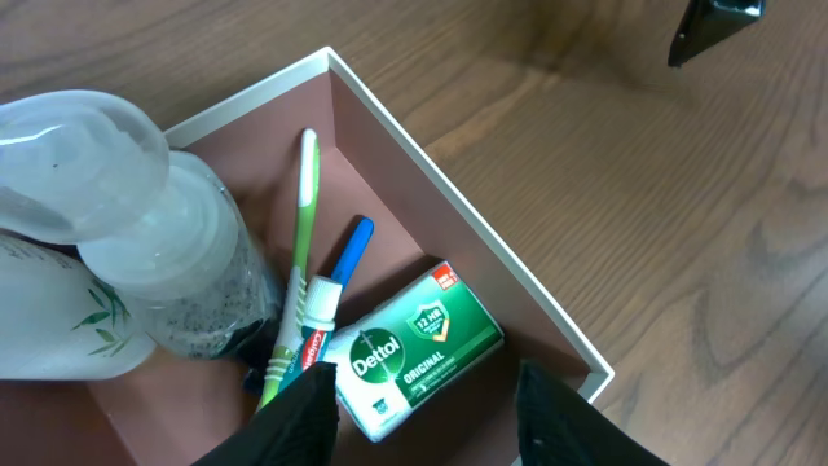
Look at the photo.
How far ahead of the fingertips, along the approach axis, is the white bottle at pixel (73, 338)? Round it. about 4 centimetres
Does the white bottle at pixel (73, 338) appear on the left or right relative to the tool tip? left
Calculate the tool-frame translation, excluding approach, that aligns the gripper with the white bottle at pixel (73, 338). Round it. left by 12 centimetres / down by 2 centimetres
